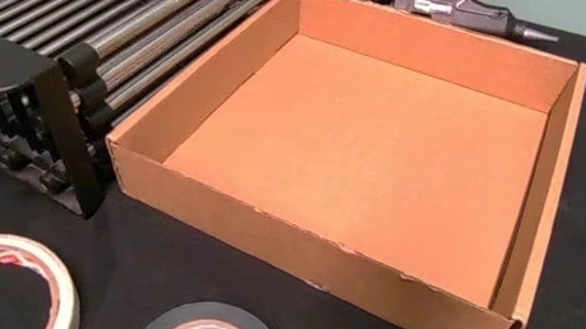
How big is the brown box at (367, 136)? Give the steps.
True size: about 20.2 cm
Endpoints: (200, 57), (552, 224)
Size in the image = sqrt((552 - 200)^2 + (224 - 57)^2) = 390 px
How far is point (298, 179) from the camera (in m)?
0.280
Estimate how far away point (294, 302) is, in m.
0.229
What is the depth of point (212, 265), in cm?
24.1
